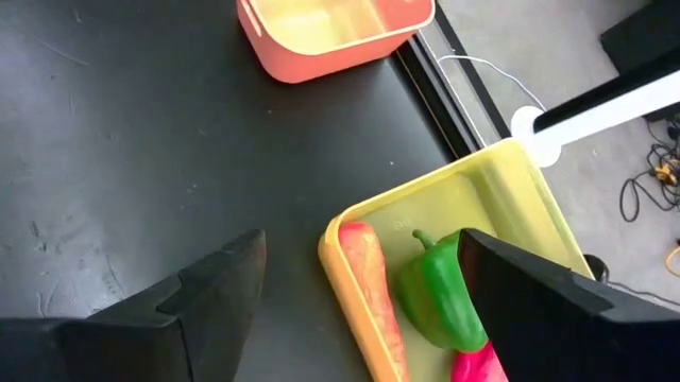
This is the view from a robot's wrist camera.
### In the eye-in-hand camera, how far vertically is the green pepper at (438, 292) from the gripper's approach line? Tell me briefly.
8.7 centimeters down in the wrist view.

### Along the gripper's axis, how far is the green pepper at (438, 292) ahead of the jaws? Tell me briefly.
About 9.2 centimeters along the axis.

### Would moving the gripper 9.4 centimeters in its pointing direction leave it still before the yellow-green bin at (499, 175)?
Yes.

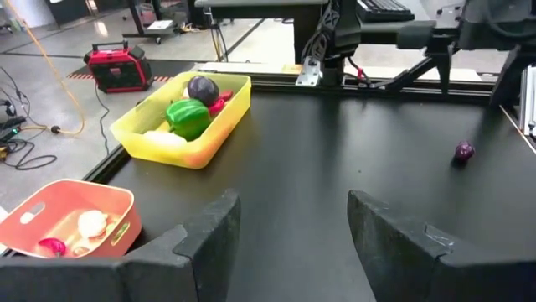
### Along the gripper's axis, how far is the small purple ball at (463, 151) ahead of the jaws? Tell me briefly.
About 31.0 centimeters along the axis.

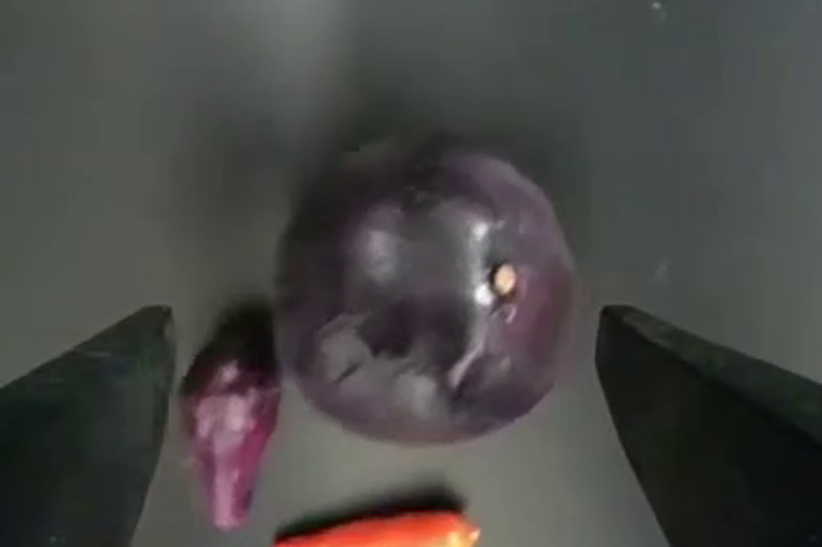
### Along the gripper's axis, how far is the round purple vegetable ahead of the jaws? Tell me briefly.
About 2.5 centimeters along the axis.

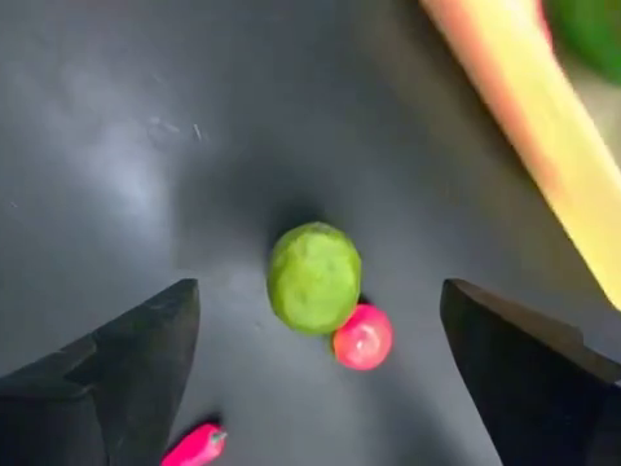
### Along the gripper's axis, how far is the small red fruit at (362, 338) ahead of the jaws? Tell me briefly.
About 7.5 centimeters along the axis.

